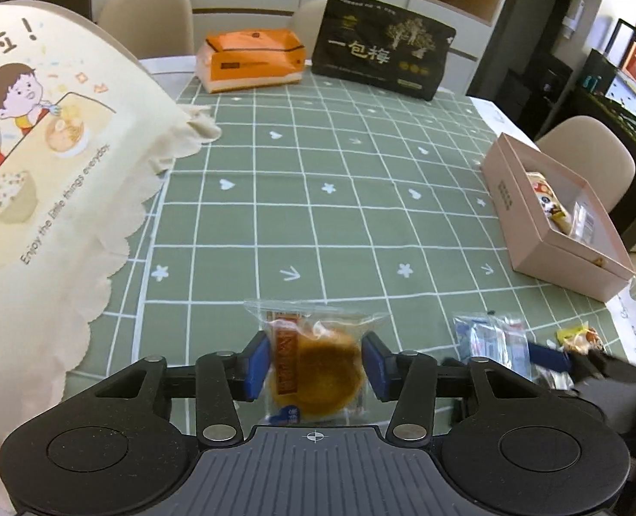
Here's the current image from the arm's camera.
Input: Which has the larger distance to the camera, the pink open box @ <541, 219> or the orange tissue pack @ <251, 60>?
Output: orange tissue pack
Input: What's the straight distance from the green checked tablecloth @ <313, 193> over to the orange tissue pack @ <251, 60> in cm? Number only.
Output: 24.6
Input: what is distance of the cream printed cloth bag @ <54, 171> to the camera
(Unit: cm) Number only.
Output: 16.1
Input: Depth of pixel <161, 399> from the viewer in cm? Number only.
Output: 7.4
